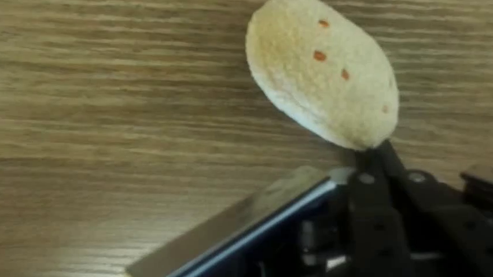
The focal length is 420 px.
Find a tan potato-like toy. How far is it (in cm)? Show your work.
Pixel: (319, 65)
Edges: (251, 20), (396, 123)
Apparent size = sqrt((396 - 251)**2 + (123 - 20)**2) = 178 px
Physical size ~ 6.0 cm
Distance = focal length * physical size / apparent size = 420 * 6.0 / 178 = 14.2 cm
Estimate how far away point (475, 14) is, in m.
0.16
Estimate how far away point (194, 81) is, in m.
0.16
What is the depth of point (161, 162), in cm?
16.9
